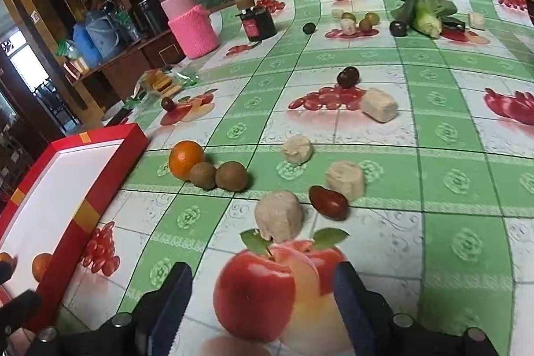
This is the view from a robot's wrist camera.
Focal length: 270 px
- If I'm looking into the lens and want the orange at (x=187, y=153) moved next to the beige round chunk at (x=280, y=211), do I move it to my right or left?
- Left
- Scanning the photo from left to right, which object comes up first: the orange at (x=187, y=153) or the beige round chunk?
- The orange
